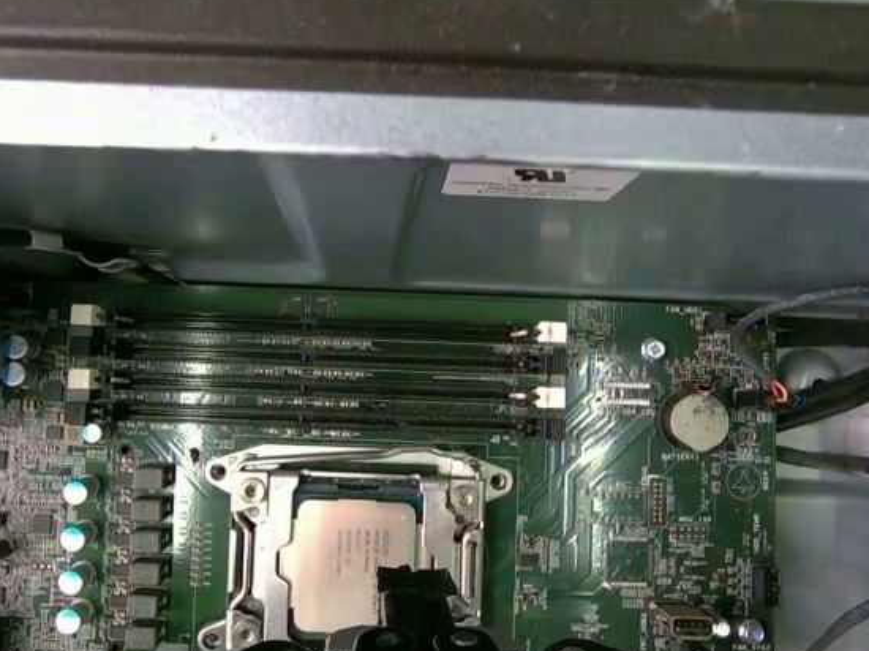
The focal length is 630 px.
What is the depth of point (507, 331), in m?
0.210
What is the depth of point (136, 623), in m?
0.203
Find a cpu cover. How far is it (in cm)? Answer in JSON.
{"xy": [351, 476], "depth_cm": 20.3}
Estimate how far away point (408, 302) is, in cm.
21.2
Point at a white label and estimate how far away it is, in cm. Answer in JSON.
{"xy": [541, 180], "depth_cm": 10.4}
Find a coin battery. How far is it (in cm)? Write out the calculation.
Location: (694, 421)
Opposite edges: (660, 408), (729, 431)
Size in pixels = √((729 − 660)² + (431 − 408)²) = 73 px
True size ≈ 2.3 cm
Depth = focal length × true size / size in pixels = 630 × 2.3 / 73 = 19.8 cm
